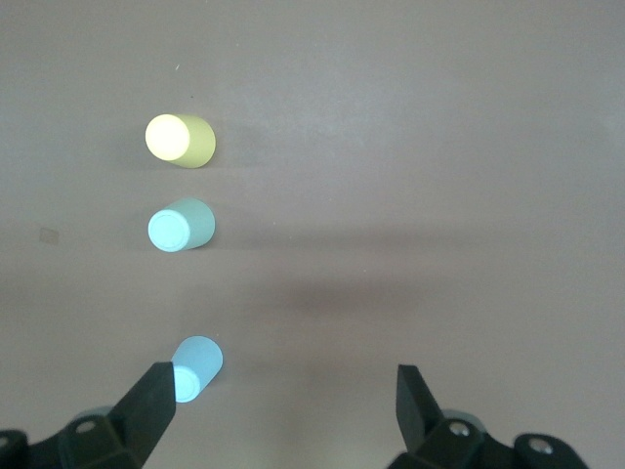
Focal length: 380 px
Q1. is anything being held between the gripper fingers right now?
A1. No, nothing gripped

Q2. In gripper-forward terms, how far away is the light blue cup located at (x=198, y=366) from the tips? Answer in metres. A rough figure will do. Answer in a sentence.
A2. The approach depth from the fingertips to the light blue cup located at (x=198, y=366) is about 0.36 meters.

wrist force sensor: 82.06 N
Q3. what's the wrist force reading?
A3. 82.06 N

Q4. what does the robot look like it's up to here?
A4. Probably picking up or arranging cups

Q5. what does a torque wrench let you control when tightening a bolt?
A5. The torque applied

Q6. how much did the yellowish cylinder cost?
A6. Can't tell its price from the photo.

